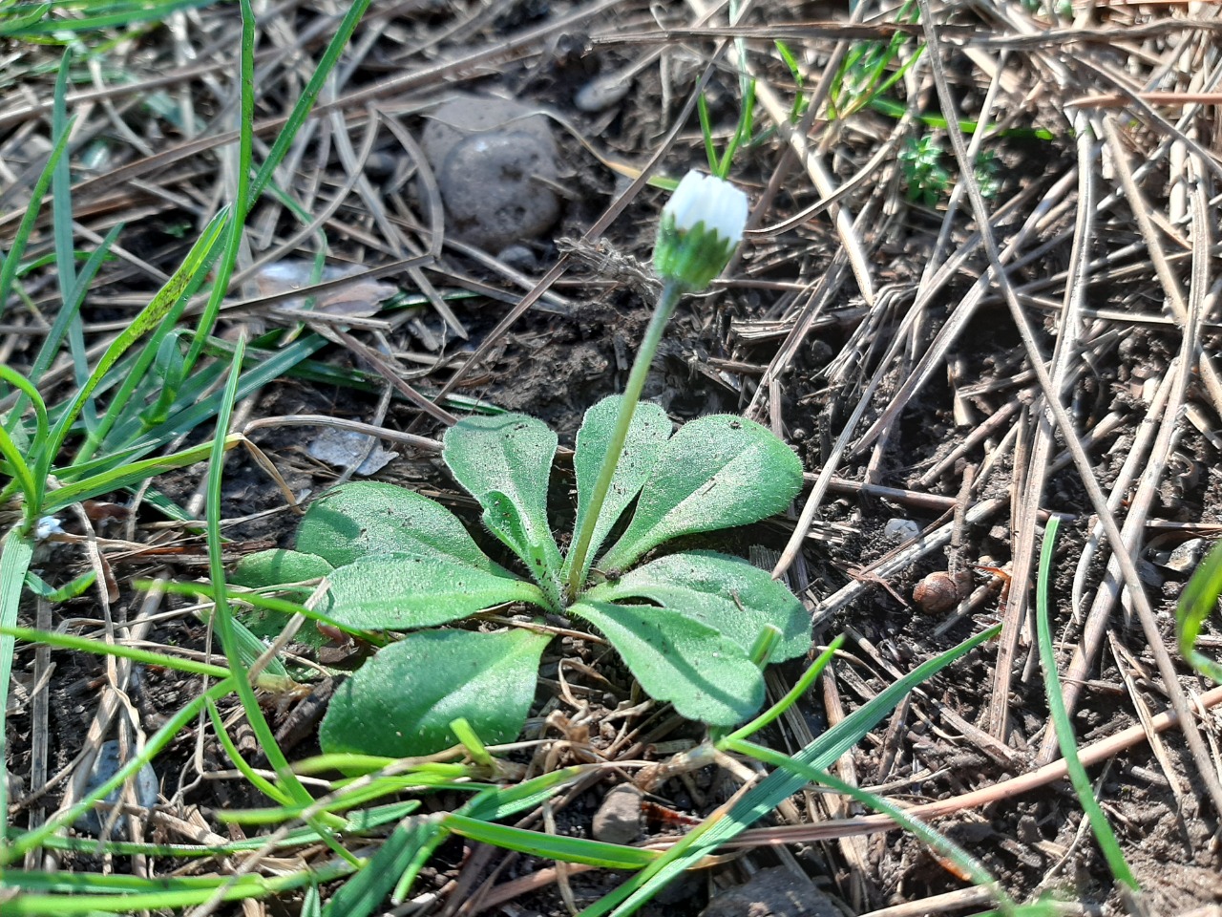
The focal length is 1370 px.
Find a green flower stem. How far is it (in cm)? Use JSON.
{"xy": [622, 429], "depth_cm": 18.1}
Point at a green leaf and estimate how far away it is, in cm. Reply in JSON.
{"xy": [434, 693], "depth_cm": 17.4}
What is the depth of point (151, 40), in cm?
29.1
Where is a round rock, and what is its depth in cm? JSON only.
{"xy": [493, 169], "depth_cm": 25.5}
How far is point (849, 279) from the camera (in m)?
0.237
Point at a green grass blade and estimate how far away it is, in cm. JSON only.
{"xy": [230, 632], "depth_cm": 16.1}
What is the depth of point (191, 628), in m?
0.195
